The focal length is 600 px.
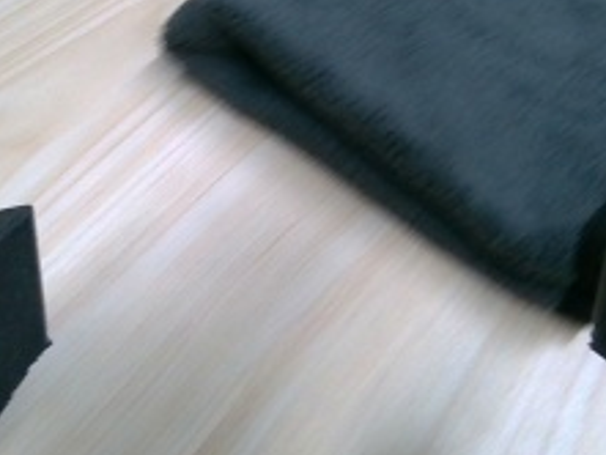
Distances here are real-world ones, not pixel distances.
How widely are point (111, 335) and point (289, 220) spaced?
5.6 cm

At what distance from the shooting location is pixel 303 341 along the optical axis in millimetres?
151

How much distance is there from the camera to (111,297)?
0.498ft

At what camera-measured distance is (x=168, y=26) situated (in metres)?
0.19

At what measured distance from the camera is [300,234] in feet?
0.54

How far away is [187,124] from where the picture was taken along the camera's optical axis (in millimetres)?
181

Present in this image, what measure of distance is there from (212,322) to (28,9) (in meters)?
0.13

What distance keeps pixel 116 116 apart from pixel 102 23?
0.141 ft

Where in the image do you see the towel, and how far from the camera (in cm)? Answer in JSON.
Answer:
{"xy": [505, 37], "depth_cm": 20.5}

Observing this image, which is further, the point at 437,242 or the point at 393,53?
the point at 393,53

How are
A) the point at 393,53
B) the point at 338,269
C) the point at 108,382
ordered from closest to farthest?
the point at 108,382 → the point at 338,269 → the point at 393,53

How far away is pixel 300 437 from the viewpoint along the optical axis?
14.0cm

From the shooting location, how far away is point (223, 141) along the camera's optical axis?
0.18m

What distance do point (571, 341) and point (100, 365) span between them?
11.8cm

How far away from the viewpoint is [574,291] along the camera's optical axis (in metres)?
0.16

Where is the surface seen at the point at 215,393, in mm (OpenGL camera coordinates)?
(-21, -39, -143)

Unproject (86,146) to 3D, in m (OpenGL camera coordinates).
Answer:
(-0.065, 0.024, -0.174)
